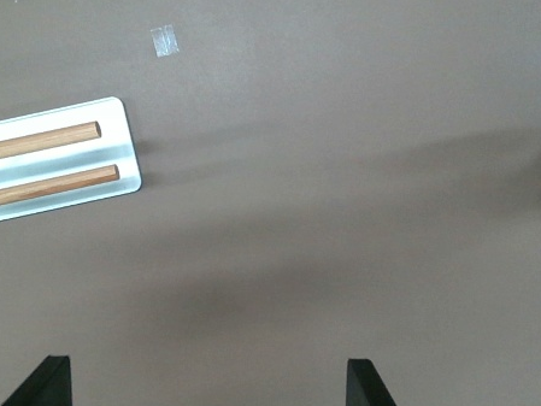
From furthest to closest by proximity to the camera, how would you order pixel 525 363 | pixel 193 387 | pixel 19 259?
pixel 525 363 → pixel 193 387 → pixel 19 259

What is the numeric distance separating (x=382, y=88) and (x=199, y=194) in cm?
23.7

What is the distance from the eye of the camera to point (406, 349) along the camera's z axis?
58.3 cm

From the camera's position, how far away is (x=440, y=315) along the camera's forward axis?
0.580m

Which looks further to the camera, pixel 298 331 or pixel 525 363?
pixel 525 363

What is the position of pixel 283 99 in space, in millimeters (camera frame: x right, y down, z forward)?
(14, -115, 518)

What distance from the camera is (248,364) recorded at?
0.565 metres

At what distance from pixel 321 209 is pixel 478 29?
26.6 centimetres

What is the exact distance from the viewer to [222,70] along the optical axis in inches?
19.90

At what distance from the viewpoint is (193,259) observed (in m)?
0.536

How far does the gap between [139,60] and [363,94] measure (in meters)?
0.250

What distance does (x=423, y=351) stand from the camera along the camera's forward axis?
1.920 ft

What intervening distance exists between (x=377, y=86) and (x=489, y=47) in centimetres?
13.3

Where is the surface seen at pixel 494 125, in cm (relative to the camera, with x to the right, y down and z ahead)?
(25.6, -8.9, 54.8)

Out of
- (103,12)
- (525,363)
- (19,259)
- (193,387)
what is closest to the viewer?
(103,12)

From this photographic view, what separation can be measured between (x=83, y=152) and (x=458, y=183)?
428mm

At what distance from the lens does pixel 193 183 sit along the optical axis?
52.2 cm

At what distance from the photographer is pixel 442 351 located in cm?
58.8

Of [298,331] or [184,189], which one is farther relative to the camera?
[298,331]

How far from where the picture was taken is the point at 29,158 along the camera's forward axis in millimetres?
493

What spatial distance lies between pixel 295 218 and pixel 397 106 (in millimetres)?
170

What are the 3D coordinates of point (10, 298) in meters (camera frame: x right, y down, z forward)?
(-0.301, 0.110, 0.521)

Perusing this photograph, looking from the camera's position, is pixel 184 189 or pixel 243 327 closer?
pixel 184 189
